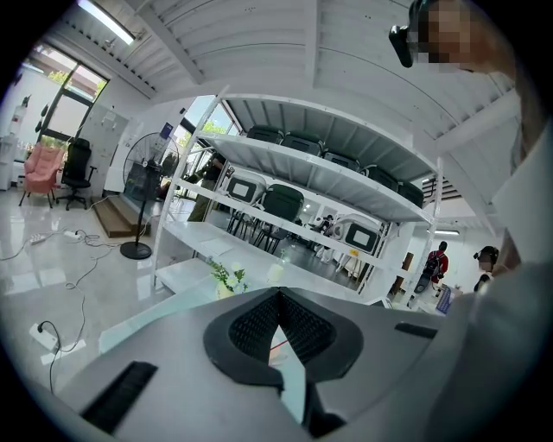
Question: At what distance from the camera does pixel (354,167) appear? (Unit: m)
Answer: ~0.804 m

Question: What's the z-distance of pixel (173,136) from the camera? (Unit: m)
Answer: ~3.014 m

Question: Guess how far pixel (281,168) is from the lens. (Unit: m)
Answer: ~1.104 m

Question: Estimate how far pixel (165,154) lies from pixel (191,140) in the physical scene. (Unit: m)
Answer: ~3.575 m

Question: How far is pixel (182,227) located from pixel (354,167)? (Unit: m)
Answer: ~1.406 m

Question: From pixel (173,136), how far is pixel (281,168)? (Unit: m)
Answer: ~4.388 m

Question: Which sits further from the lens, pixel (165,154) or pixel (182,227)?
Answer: pixel (165,154)

